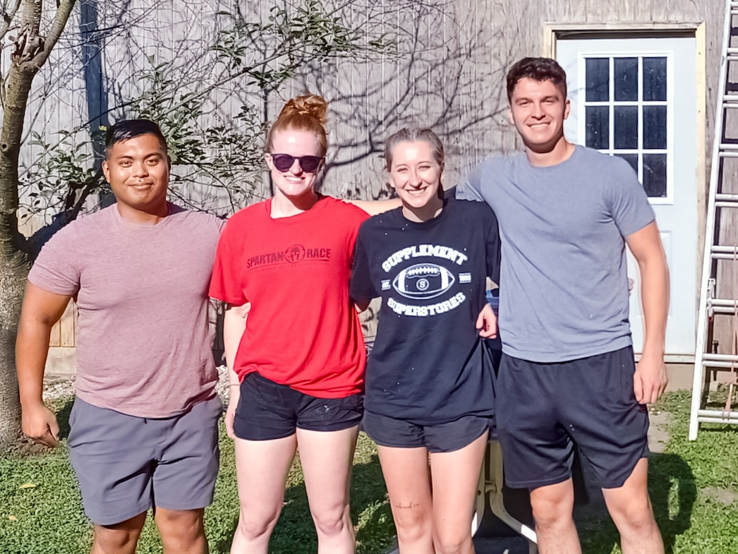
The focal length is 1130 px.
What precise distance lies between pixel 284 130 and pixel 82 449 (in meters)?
1.20

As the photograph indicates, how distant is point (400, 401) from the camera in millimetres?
3421

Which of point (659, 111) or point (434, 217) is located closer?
point (434, 217)

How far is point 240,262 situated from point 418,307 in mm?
611

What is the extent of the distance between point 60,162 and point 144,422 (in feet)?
13.8

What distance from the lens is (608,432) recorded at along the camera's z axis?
11.1 feet

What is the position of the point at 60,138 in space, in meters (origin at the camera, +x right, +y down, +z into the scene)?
(-2.20, -1.00, 8.31)

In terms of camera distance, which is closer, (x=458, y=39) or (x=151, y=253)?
(x=151, y=253)

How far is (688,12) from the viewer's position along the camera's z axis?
7.33 m

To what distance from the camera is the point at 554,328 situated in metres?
3.37

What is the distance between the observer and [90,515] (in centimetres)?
371

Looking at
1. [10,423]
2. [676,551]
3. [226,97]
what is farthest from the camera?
[226,97]

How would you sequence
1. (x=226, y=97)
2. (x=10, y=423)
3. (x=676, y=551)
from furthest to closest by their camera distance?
1. (x=226, y=97)
2. (x=10, y=423)
3. (x=676, y=551)

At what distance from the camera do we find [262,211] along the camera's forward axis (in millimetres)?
3659

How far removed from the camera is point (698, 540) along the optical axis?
15.7 ft

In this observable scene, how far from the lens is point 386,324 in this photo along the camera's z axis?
3465 millimetres

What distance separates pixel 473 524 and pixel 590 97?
4085 mm

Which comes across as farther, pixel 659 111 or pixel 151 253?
pixel 659 111

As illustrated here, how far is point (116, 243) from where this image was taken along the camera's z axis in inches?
142

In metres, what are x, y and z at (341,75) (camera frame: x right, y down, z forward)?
(-0.19, -1.42, 7.94)

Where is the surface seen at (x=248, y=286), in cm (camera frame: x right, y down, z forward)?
(-38, 3, 361)

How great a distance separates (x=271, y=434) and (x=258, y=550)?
1.40 ft

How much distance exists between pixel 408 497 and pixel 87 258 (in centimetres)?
124
